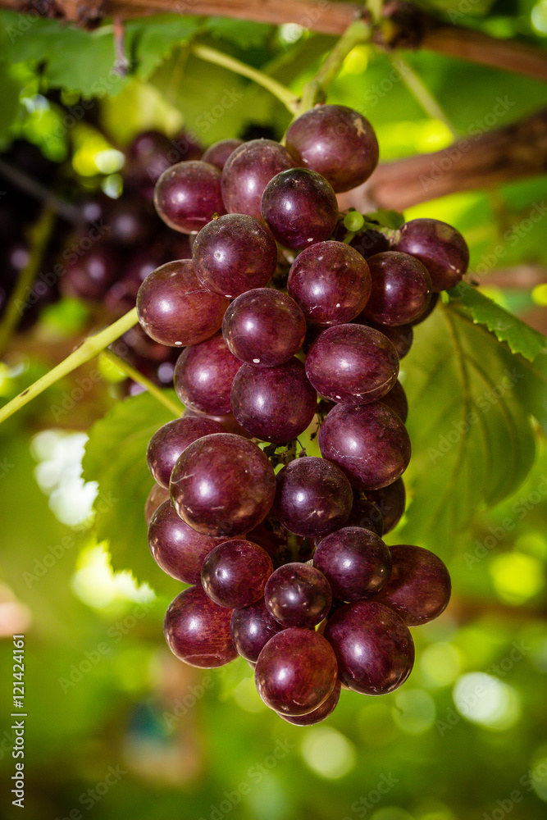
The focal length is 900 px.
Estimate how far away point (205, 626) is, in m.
0.190
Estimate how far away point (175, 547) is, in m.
0.192
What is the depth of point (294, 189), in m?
0.191
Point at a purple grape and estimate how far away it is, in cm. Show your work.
Position in the image: (222, 485)
Opposite edges: (170, 484), (275, 487)
Size in pixels = √((275 − 170)² + (487 − 484)²) = 105 px
Physical size ≈ 2.1 cm
Depth = focal length × physical size ÷ size in pixels = 900 × 2.1 ÷ 105 = 18.0 cm
